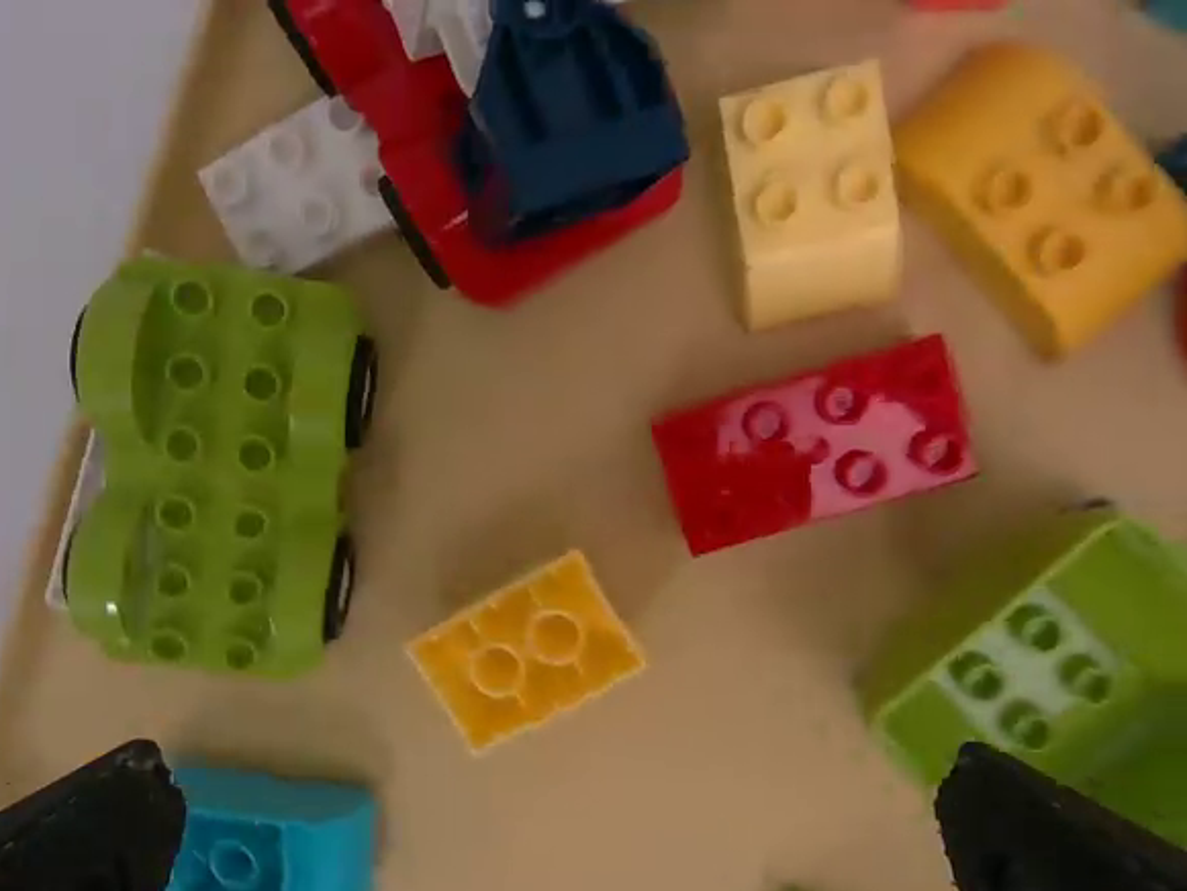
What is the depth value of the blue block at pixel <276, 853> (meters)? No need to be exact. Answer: approx. 0.21 meters
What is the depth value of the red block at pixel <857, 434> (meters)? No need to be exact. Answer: approx. 0.17 meters
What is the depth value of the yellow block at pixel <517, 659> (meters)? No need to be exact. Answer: approx. 0.19 meters
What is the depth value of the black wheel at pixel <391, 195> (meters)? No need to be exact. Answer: approx. 0.17 meters
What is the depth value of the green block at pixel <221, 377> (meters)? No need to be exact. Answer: approx. 0.18 meters
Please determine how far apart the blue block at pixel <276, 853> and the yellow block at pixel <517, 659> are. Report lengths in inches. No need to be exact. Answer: approx. 3 inches
